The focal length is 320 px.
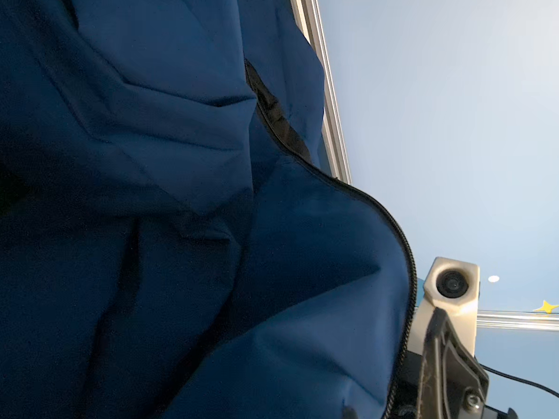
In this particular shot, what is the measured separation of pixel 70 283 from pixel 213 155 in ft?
0.353

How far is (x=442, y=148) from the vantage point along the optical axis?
1.732ft

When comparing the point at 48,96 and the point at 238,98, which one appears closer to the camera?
the point at 48,96

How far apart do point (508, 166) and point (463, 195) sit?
92 millimetres

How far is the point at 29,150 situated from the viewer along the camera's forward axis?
168mm

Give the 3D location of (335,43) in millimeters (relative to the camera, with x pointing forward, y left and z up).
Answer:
(479, -87, 225)

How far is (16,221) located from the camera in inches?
8.04

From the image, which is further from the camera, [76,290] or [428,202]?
[428,202]

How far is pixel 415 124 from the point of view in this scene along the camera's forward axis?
0.516 meters

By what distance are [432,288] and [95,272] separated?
20.7cm

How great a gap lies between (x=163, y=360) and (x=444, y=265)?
0.604 feet

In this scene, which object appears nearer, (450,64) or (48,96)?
(48,96)

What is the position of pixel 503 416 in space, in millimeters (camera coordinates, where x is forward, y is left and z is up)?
(122, -103, -89)

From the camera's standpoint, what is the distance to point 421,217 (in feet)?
2.121

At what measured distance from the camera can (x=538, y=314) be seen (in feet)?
2.395

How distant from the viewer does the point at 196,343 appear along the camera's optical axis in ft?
0.666

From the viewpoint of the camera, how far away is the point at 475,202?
1.892ft

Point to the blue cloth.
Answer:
[135,223]
